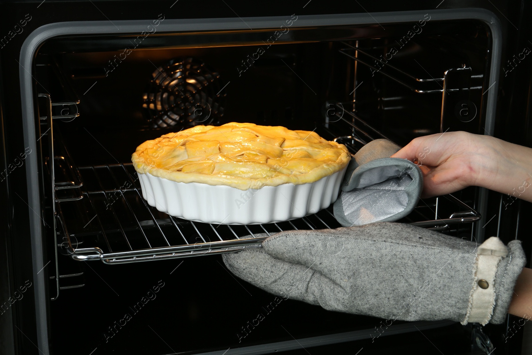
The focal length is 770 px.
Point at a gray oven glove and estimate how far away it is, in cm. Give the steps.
Location: (386, 271)
Edge pixels: (224, 261), (514, 282)
Apparent size = √((514 - 224)² + (282 - 261)²) = 291 px
Actual size ≈ 29.5 cm
Depth = focal length · actual size / apparent size = 770 · 29.5 / 291 = 78.1 cm
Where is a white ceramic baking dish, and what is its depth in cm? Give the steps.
Location: (240, 200)
Edge pixels: (146, 199), (335, 199)
Apparent size = 335 - 146 = 189 px
Actual size ≈ 21.7 cm
Depth = focal length · actual size / apparent size = 770 · 21.7 / 189 = 88.4 cm
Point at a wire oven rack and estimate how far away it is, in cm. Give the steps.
Location: (171, 236)
Edge pixels: (59, 226), (474, 210)
Apparent size = √((474 - 59)² + (226 - 210)²) = 415 px
Actual size ≈ 53.2 cm
Depth = focal length · actual size / apparent size = 770 · 53.2 / 415 = 98.7 cm
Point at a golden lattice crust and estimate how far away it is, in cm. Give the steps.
Location: (241, 156)
Edge pixels: (131, 156), (350, 156)
Apparent size = 350 - 131 = 219 px
Actual size ≈ 25.9 cm
Depth = focal length · actual size / apparent size = 770 · 25.9 / 219 = 91.1 cm
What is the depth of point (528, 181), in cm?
88.0
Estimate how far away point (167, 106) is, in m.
1.092
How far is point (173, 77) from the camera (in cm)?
108.0
